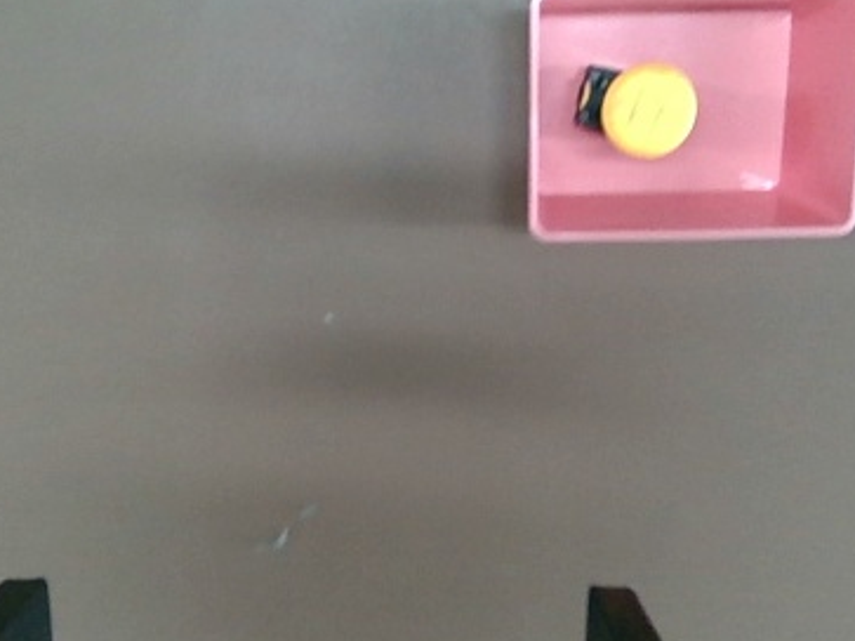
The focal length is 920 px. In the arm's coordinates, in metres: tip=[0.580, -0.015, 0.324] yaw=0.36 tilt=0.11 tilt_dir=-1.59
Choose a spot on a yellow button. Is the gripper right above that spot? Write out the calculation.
Yellow button: at (651, 97)
Spot straight below the gripper: (384, 260)
Gap right in the image ≈ 0.113 m
Gap up in the image ≈ 0.084 m
Image right, in the arm's axes = (cos(yaw), sin(yaw)) = (cos(0.36), sin(0.36)) = (0.936, 0.352)
Image up, in the arm's axes = (-sin(yaw), cos(yaw)) = (-0.352, 0.936)
Move = gap right × image right + gap up × image up = 0.113 × (0.936, 0.352) + 0.084 × (-0.352, 0.936) = (0.076, 0.118) m
Goal = tip + move = (0.580, -0.015) + (0.076, 0.118) = (0.656, 0.103) m
Distance to move = √(0.076² + 0.118²) = 0.140 m
Lined up (within 0.02 m)? 0.140 ≥ 0.02, so no
